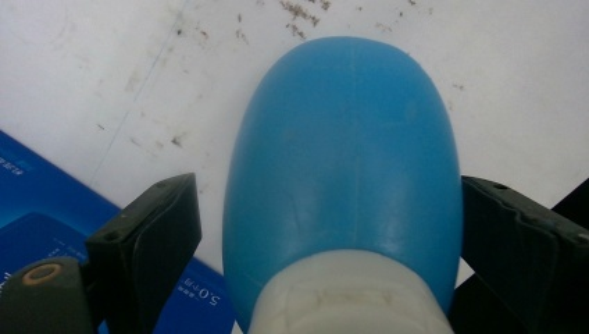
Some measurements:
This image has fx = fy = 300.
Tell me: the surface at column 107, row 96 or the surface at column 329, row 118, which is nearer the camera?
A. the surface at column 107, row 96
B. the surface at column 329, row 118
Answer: B
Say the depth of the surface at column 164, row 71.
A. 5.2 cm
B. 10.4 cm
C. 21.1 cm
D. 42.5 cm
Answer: C
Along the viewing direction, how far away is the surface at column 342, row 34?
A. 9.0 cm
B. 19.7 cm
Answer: B
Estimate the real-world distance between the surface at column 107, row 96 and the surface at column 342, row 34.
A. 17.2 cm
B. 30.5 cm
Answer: A
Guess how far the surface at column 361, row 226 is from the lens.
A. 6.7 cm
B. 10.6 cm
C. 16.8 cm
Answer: A
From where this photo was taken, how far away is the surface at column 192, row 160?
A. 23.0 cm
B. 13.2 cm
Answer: A
